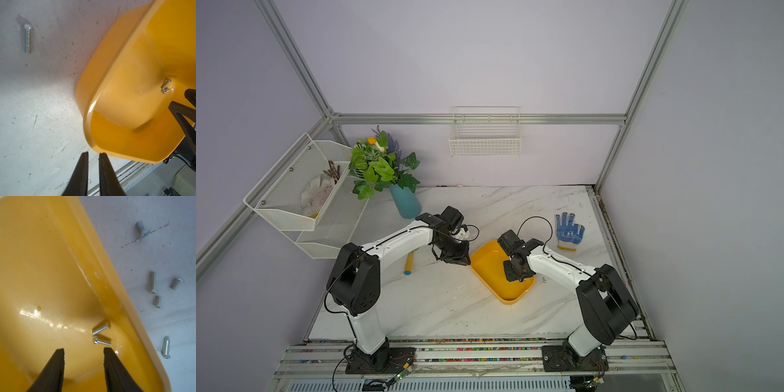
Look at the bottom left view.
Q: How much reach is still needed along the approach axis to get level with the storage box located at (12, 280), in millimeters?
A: It's 53 mm.
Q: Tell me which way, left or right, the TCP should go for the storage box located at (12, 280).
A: Should be left.
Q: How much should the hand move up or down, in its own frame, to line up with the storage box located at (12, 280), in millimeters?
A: Moving 43 mm up aligns it.
